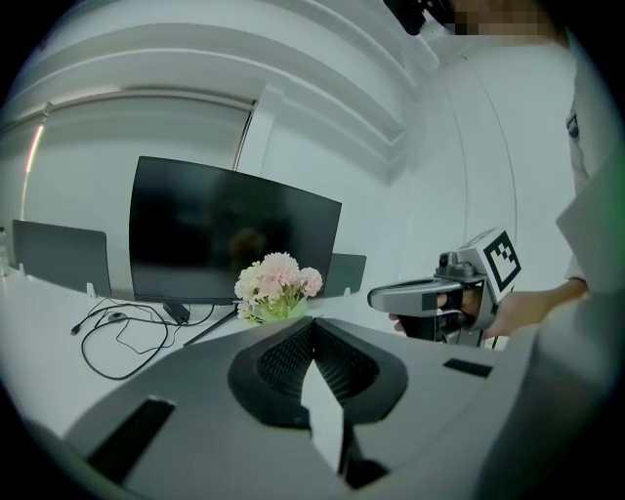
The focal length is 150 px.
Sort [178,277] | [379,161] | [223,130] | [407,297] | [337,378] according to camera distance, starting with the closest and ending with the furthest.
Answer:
[337,378] → [407,297] → [178,277] → [223,130] → [379,161]

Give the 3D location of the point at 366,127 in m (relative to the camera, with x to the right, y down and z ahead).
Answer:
(0.367, -0.836, 0.818)

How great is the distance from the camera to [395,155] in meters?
0.955

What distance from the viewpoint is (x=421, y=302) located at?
0.124 m

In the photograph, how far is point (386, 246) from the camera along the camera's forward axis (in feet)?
3.372

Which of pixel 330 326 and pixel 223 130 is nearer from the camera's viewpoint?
pixel 330 326

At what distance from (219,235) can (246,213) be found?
0.088 m

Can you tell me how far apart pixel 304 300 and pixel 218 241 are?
0.257 meters

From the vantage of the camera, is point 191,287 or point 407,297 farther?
point 191,287

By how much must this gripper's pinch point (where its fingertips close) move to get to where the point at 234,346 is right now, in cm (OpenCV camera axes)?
(-4.5, -0.7, -5.3)

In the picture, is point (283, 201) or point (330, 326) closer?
point (330, 326)

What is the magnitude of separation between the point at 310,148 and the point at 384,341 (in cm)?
78.8

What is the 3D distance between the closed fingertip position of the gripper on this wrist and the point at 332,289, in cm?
67.6

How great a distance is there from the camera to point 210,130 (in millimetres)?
519

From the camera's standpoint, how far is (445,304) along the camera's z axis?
0.116 meters

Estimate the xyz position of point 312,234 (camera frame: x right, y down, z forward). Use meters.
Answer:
(-0.002, -0.043, 0.473)

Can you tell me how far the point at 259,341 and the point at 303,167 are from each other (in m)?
0.717

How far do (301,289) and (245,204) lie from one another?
10.21 inches

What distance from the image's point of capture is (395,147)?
950 mm

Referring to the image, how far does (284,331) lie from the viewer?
79 millimetres

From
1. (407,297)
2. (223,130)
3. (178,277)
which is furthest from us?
(223,130)

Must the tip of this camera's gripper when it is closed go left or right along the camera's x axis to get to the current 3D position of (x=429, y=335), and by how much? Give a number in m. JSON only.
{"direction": "right", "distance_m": 0.154}

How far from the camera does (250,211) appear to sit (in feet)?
1.162

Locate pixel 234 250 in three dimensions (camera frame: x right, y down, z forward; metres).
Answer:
(-0.203, 0.006, 0.354)

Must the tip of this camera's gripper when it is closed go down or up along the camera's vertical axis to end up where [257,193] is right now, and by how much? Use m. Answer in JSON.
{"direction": "up", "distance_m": 0.193}

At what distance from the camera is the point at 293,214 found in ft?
1.380

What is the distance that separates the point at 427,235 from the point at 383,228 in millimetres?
307
